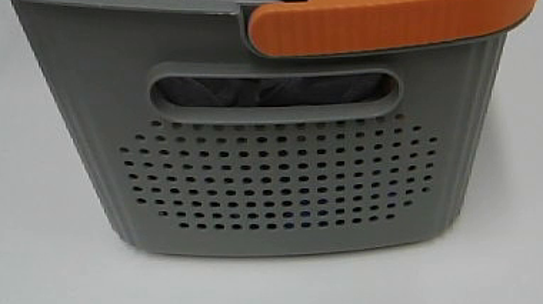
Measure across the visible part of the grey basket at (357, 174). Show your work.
Physical size ≈ 24.4 cm
Edge pixels: (30, 40), (464, 189)
Apparent size = √((464 − 30)² + (189 − 40)²) = 459 px
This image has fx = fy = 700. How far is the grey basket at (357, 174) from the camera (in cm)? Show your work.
Distance = focal length × physical size ÷ apparent size = 700 × 24.4 ÷ 459 = 37.2 cm
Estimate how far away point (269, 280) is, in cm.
43.6
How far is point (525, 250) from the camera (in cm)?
45.9
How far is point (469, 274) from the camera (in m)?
0.444
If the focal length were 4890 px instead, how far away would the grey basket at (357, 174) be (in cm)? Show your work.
Distance = focal length × physical size ÷ apparent size = 4890 × 24.4 ÷ 459 = 259.9 cm
